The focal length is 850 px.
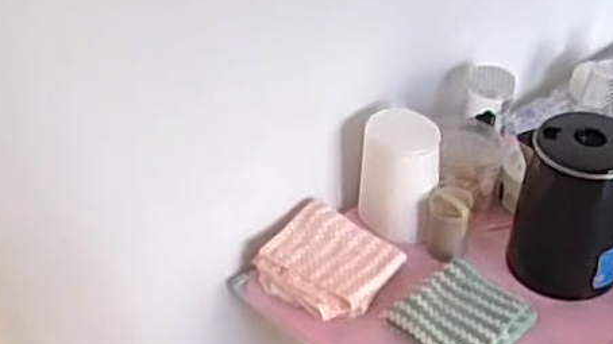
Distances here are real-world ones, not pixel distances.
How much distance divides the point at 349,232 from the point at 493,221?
0.192 metres

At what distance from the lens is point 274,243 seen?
37.52 inches

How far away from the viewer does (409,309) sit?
34.89 inches

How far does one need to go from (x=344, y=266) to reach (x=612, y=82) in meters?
0.520

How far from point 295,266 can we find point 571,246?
0.303 metres

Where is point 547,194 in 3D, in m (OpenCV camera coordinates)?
(0.257, 0.024, 0.887)

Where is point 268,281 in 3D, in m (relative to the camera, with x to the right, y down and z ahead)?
(-0.041, 0.121, 0.932)

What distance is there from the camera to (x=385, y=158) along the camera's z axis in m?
0.967

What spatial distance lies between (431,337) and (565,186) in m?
0.211

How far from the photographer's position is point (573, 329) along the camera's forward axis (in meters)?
0.884

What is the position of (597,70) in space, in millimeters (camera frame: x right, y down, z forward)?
(411, -143, 1184)

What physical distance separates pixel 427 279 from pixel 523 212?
0.425 feet

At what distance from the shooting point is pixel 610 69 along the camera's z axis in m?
1.171

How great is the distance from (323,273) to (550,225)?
0.252m

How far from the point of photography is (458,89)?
1104mm

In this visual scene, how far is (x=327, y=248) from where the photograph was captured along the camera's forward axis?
94.1cm

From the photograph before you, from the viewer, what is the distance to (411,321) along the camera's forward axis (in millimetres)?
875

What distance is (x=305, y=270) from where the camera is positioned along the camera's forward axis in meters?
0.915
